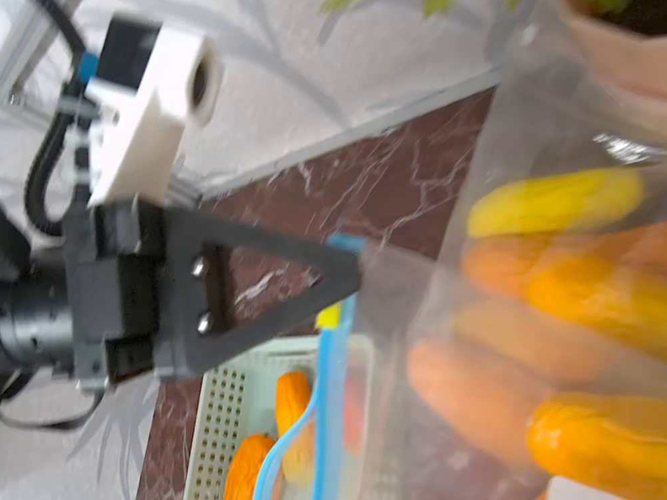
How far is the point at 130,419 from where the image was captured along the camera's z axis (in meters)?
0.773

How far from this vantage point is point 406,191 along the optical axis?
57.1cm

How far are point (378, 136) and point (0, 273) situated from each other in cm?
51.9

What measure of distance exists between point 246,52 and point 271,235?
47.2cm

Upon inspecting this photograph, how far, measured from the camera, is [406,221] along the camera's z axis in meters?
0.557

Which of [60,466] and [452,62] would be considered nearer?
[452,62]

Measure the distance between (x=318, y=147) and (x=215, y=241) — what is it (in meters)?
0.545

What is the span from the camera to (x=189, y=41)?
7.32 inches

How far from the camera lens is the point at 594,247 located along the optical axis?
363 millimetres

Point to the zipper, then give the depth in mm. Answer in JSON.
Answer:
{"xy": [330, 372], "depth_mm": 183}

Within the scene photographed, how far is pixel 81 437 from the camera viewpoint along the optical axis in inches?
27.58

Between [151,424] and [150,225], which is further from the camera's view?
[151,424]

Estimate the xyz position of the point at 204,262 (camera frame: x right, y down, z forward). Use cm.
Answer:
(-5.2, 0.5, 17.4)

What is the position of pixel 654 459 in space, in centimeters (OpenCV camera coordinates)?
(15.8, 10.1, 26.0)

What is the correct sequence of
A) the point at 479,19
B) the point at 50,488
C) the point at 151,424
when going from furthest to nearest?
the point at 151,424 → the point at 50,488 → the point at 479,19

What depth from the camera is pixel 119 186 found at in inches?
7.13

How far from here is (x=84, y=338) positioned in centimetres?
14.6

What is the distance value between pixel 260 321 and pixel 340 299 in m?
0.033
